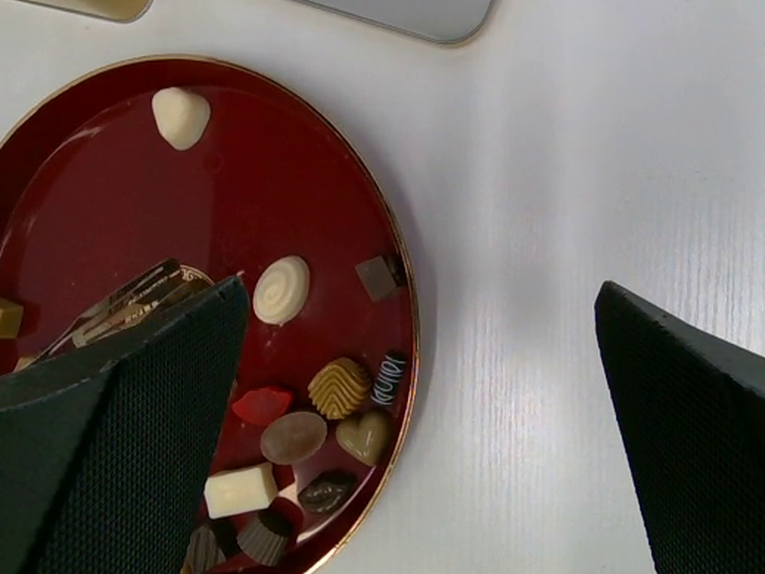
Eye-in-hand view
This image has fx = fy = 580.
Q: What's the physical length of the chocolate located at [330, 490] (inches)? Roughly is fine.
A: 1
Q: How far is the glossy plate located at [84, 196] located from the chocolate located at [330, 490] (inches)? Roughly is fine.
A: 9
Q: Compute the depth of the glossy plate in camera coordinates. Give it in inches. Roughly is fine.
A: 14
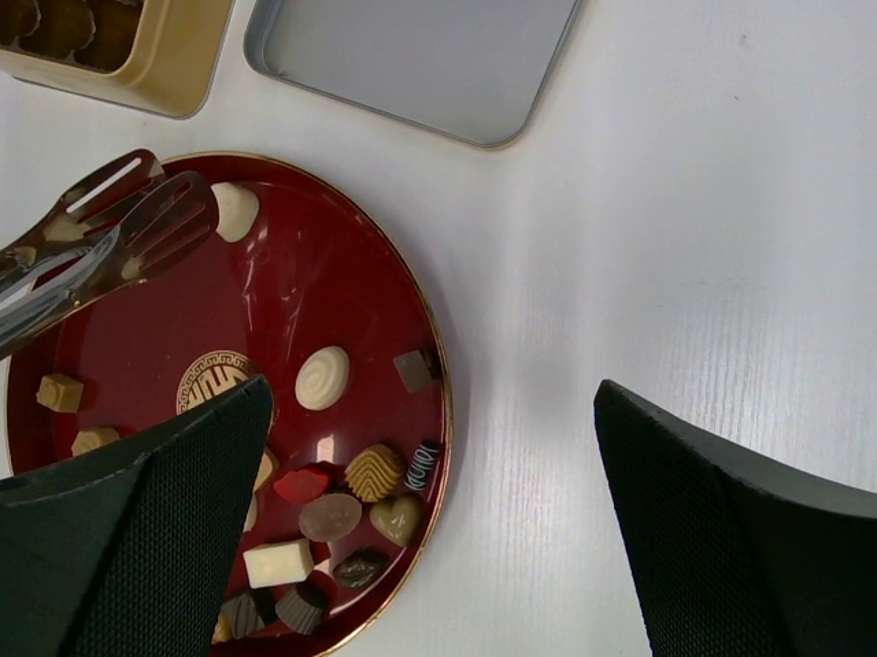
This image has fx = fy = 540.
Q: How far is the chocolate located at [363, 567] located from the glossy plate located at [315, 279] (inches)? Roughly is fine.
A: 6
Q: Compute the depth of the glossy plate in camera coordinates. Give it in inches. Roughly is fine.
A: 12
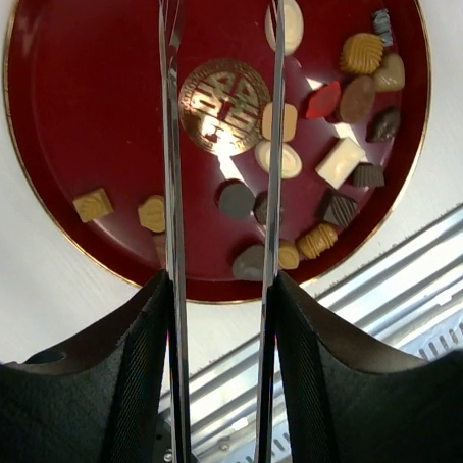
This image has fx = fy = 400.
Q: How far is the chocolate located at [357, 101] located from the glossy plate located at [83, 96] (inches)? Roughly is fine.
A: 8
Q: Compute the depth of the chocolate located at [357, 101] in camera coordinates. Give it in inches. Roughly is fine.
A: 12
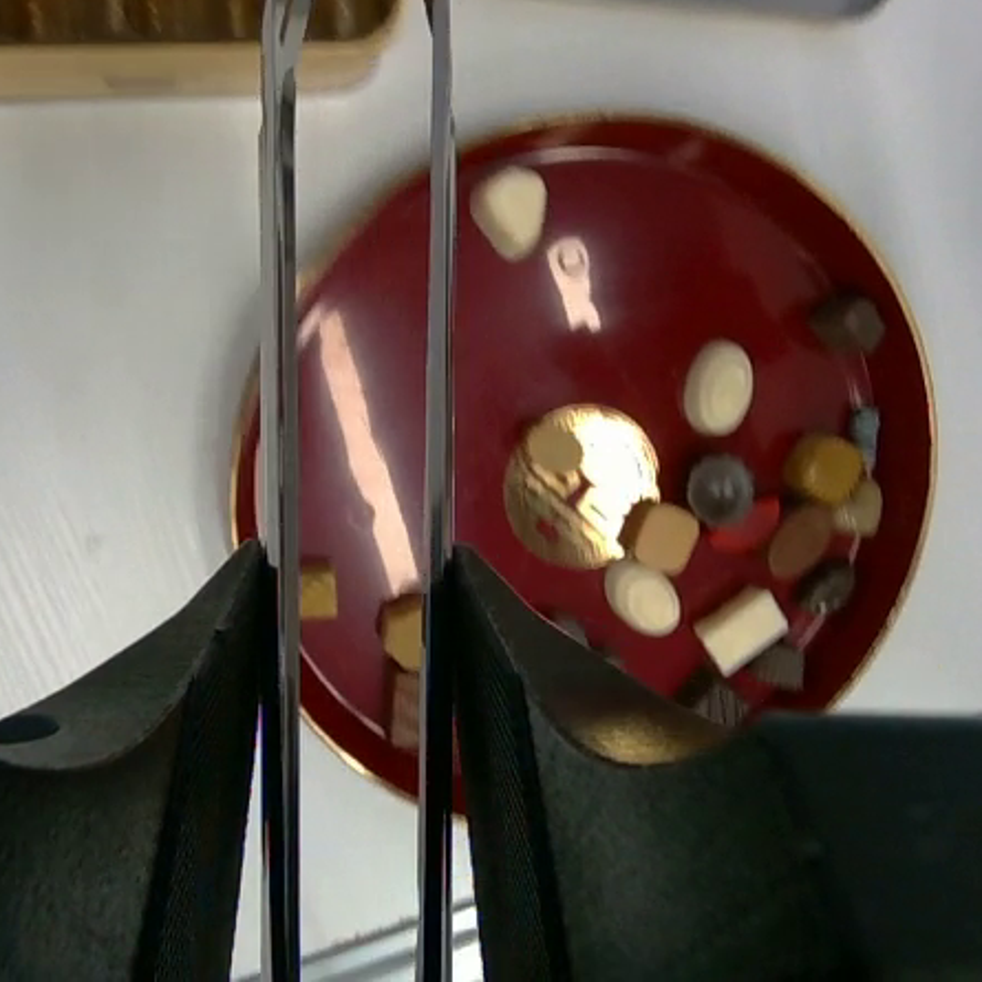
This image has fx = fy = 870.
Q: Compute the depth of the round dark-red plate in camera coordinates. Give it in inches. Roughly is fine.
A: 14
